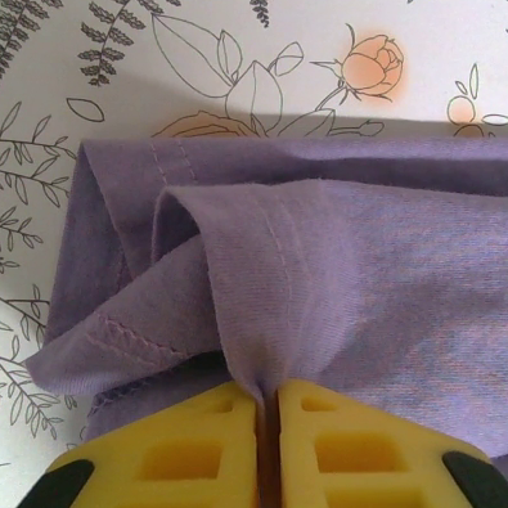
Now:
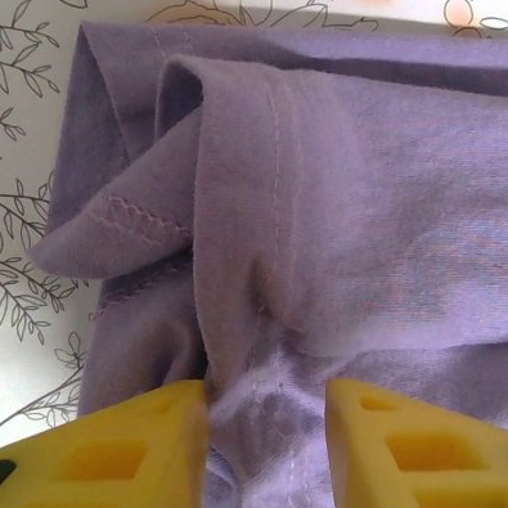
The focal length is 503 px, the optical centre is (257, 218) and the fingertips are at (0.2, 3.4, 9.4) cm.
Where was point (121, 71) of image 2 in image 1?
[120, 189]
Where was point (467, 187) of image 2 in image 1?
[461, 291]
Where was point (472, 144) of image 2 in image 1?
[465, 248]
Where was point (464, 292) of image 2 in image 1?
[461, 404]
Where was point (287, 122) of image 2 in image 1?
[289, 245]
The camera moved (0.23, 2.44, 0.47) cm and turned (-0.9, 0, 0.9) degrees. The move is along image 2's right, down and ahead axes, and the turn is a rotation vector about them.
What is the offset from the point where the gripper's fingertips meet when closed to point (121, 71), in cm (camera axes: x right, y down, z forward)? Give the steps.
Same point in image 1: (120, 189)
Lens distortion: small
Corrected for the turn = (120, 189) rotated by (0.9, 0, -0.9) degrees = (119, 183)
Parallax in y = 183 - 71 = 112 px
Pixels from centre = 183 - 218 = -35 px
Depth = (focal length * move down - pixels from centre * move ahead) / parallax = (503 * 2.44 - (-35) * 0.47) / 112 = (1227.32 - (-16.45)) / 112 = 1243.77 / 112 = 11.1 cm
Right of the camera = (x - centre x) * depth / focal length = (121 - 257) * 11.1 / 503 = -3.0 cm
Down from the camera = (y - centre y) * depth / focal length = (71 - 218) * 11.1 / 503 = -3.2 cm
Offset = (right, down, depth) - fingertips = (-3.0, -3.2, 11.1) - (0.2, 3.4, 9.4) = (-3.2, -6.6, 1.7) cm
Between the fingers? no
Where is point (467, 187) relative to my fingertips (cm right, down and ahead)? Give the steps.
Same point in image 1: (461, 291)
Lens distortion: small
Corrected for the turn = (461, 291) rotated by (0.9, 0, -0.9) degrees = (462, 280)
Parallax in y = 280 - 187 = 93 px
Pixels from centre = 280 - 218 = 62 px
Depth = (focal length * move down - pixels from centre * move ahead) / parallax = (503 * 2.44 - 62 * 0.47) / 93 = (1227.32 - 29.14) / 93 = 1198.18 / 93 = 12.9 cm
Right of the camera = (x - centre x) * depth / focal length = (467 - 257) * 12.9 / 503 = 5.4 cm
Down from the camera = (y - centre y) * depth / focal length = (187 - 218) * 12.9 / 503 = -0.8 cm
Offset = (right, down, depth) - fingertips = (5.4, -0.8, 12.9) - (0.2, 3.4, 9.4) = (5.2, -4.2, 3.5) cm
Between the fingers? no
